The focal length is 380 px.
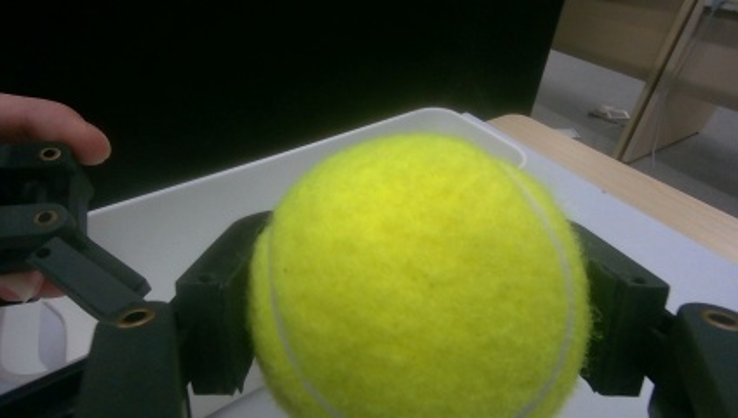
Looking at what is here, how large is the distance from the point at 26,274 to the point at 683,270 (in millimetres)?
386

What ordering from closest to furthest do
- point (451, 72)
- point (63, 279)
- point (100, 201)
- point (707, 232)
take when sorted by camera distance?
point (63, 279) < point (707, 232) < point (100, 201) < point (451, 72)

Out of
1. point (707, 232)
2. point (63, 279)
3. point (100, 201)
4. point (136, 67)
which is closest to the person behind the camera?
point (63, 279)

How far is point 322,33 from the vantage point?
1023 mm

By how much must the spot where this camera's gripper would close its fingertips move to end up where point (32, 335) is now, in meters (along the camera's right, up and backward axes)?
(-0.159, -0.050, -0.056)

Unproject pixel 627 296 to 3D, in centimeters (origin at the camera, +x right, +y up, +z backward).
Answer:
(4.4, -1.5, -6.4)

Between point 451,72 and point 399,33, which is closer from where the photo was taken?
point 399,33

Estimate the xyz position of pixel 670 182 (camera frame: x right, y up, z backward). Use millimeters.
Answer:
(1212, 107, -1503)

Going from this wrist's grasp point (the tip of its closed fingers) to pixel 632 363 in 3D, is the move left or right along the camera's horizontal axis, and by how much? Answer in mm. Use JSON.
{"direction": "right", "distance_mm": 38}

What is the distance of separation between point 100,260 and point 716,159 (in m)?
2.190

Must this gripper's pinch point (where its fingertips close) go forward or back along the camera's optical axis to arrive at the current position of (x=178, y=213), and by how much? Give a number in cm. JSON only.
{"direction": "forward", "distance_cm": 11.4}

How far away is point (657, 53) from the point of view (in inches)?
53.59

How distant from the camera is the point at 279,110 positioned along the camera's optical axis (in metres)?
1.099

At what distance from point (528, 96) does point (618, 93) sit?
44.12 inches

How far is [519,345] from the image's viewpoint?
4.9 centimetres

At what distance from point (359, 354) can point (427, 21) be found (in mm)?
1266

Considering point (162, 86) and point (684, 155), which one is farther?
point (684, 155)

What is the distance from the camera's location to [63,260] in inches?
3.65

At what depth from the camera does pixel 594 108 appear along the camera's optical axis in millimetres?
2013

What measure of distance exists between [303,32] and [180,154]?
0.471 m

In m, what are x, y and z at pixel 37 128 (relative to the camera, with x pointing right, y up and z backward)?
(-0.099, 0.024, -0.113)

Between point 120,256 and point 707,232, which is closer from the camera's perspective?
point 120,256

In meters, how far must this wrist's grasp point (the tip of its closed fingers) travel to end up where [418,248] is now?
0.064

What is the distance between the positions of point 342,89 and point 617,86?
1.930 meters

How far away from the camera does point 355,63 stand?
44.50 inches

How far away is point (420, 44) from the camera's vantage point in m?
1.197

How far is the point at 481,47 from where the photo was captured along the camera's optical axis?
1.291m
